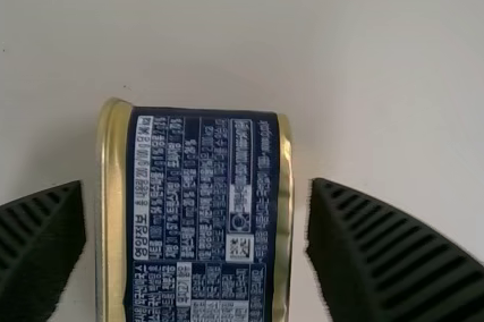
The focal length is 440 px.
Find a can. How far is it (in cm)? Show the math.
Location: (200, 287)
Edges: (99, 269), (289, 271)
Apparent size = √((289 - 99)² + (271 - 269)²) = 190 px
True size ≈ 5.2 cm
Depth = focal length × true size / apparent size = 440 × 5.2 / 190 = 12.0 cm
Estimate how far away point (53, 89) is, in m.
0.169
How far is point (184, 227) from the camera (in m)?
0.119
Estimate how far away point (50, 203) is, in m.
0.119
